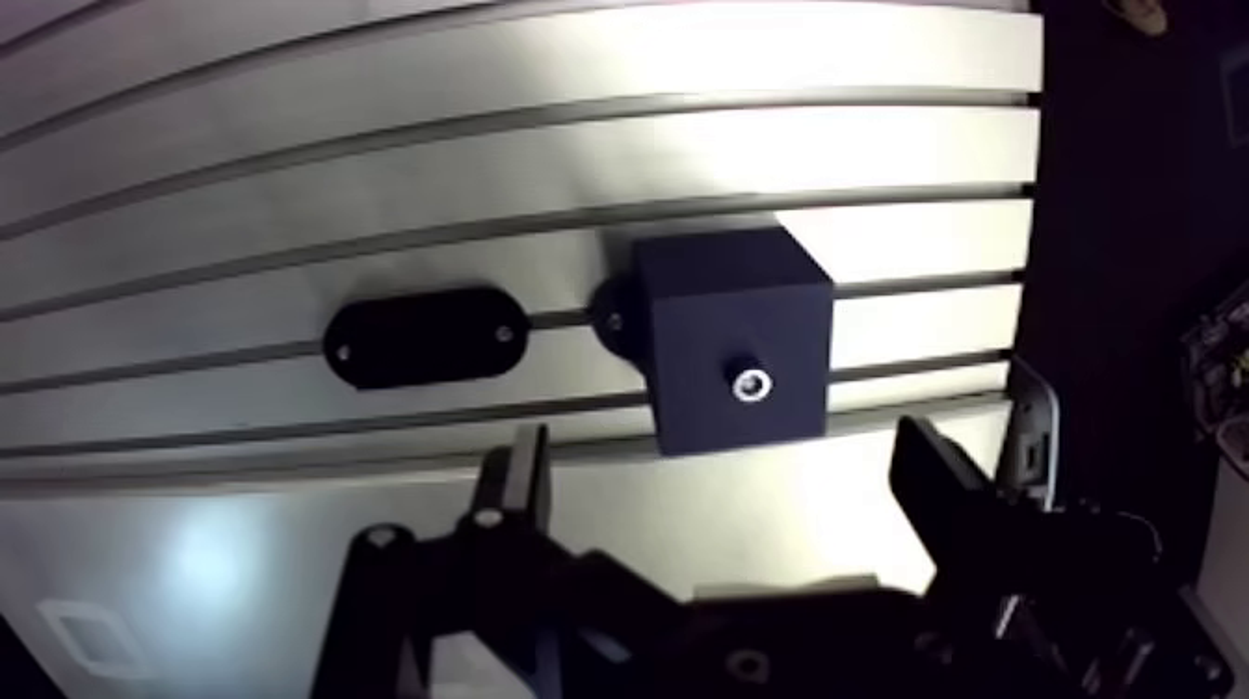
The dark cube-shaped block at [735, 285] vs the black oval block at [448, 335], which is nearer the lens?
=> the dark cube-shaped block
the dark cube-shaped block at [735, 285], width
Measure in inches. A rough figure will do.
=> 3 inches
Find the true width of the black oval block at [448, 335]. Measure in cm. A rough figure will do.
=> 4 centimetres
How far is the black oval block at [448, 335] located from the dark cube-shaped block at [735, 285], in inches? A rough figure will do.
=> 5 inches
